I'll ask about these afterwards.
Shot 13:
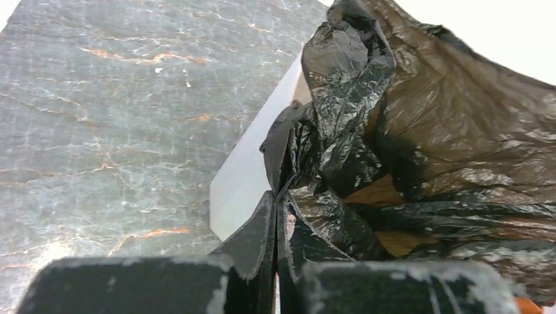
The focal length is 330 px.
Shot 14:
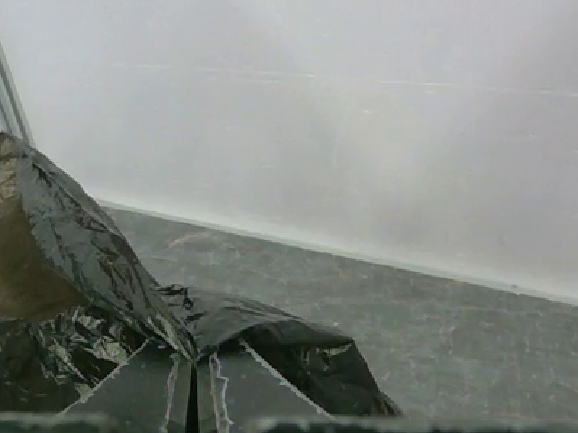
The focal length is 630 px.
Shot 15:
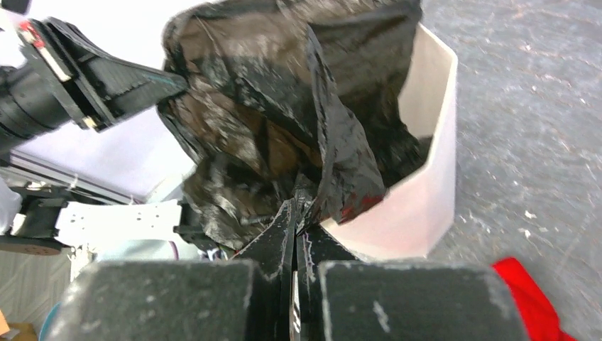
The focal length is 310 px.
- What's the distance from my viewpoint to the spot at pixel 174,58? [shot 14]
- 32.6 in
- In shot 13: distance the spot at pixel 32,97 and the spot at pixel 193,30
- 9.7 in
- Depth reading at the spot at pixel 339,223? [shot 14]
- 33.8 in
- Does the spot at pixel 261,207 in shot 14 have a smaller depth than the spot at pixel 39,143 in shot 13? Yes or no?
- no
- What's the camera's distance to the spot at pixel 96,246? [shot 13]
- 15.1 in
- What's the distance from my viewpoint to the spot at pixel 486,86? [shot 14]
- 27.0 in
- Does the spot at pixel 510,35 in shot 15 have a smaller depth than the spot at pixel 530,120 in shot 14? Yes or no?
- yes
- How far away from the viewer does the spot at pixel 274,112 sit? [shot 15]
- 11.3 in
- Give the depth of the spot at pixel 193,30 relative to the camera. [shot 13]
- 20.9 in
